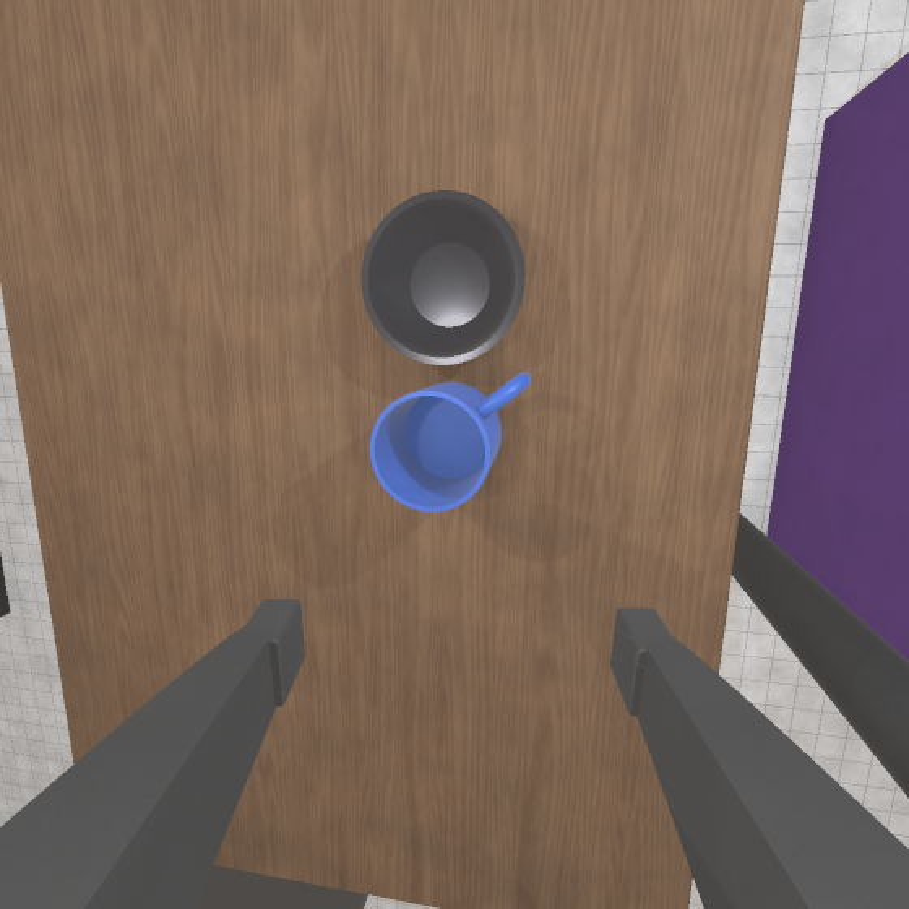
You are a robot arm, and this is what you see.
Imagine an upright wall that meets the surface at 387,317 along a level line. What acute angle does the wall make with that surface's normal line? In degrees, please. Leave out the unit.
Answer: 59
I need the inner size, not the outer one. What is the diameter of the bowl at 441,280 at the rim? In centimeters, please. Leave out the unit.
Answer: 10.1
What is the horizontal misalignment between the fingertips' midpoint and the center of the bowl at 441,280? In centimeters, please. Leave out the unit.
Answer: 13.1
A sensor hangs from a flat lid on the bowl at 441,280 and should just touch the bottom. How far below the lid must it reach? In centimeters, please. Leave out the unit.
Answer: 3.0
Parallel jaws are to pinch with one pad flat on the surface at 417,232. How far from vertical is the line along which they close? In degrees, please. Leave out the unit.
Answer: 51
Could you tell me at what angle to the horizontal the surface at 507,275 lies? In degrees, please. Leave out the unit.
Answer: 55
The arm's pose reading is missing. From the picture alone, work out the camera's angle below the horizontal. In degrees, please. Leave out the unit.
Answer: 75
